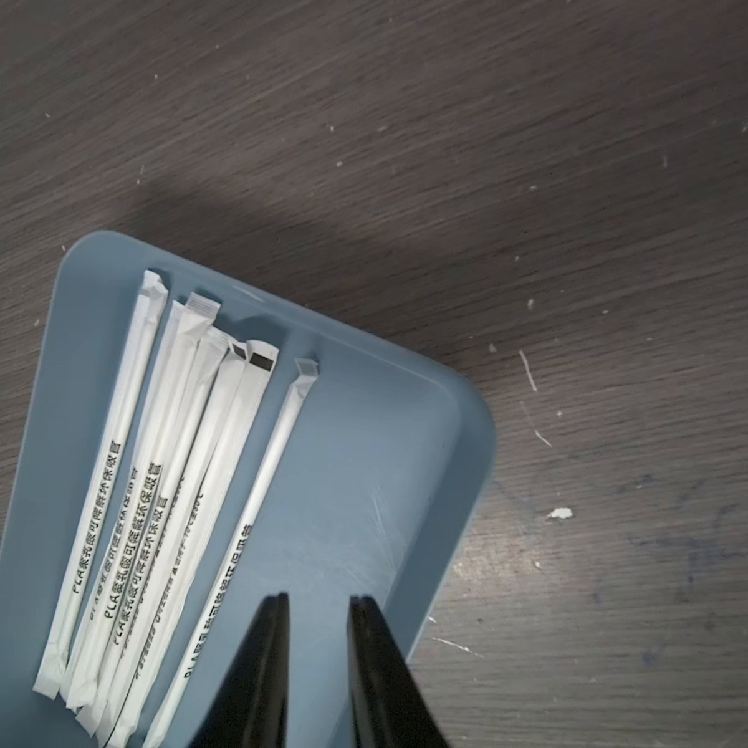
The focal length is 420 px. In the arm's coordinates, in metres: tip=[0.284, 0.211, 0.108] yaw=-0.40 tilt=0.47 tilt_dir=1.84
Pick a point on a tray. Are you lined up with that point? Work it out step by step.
Tray: pixel (387, 463)
Where the gripper would land: (398, 479)
Error right in the image ≈ -0.005 m
Error up in the image ≈ 0.007 m
Image right, in the arm's axes = (cos(yaw), sin(yaw)) = (cos(-0.40), sin(-0.40)) = (0.921, -0.389)
Image up, in the arm's axes = (-sin(yaw), cos(yaw)) = (0.389, 0.921)
Move = error right × image right + error up × image up = -0.005 × (0.921, -0.389) + 0.007 × (0.389, 0.921) = (-0.002, 0.008) m
Goal = tip + move = (0.284, 0.211) + (-0.002, 0.008) = (0.282, 0.219) m
Length of the move = √((-0.002)² + 0.008²) = 0.008 m
Lined up (within 0.02 m)? 0.008 < 0.02, so yes
